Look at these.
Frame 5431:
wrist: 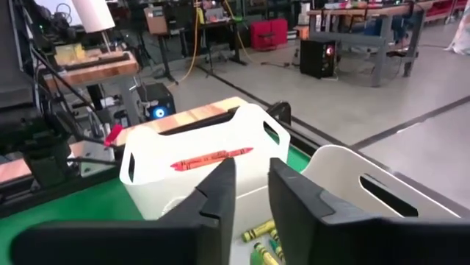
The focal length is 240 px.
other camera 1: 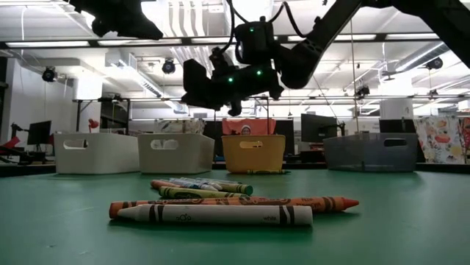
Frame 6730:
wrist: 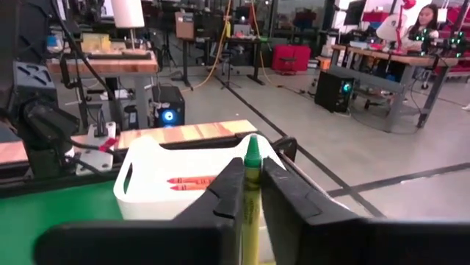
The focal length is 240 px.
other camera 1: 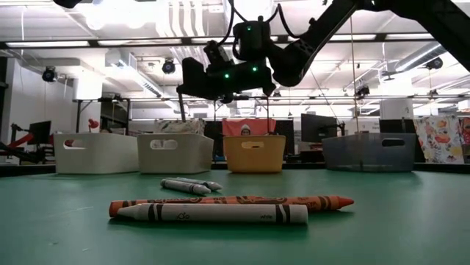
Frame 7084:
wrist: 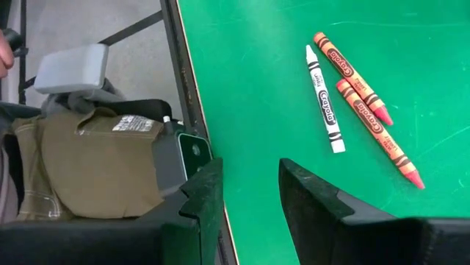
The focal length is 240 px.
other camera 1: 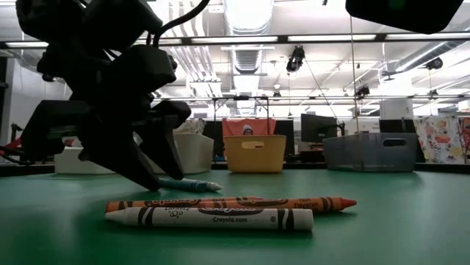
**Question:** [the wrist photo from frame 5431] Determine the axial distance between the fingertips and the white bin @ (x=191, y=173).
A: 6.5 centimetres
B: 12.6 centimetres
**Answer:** B

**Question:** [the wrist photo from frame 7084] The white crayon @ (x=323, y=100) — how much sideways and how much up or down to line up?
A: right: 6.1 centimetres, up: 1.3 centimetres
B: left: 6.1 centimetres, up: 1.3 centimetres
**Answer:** A

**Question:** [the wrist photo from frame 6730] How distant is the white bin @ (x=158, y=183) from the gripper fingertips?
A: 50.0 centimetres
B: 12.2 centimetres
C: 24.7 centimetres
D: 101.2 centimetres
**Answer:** C

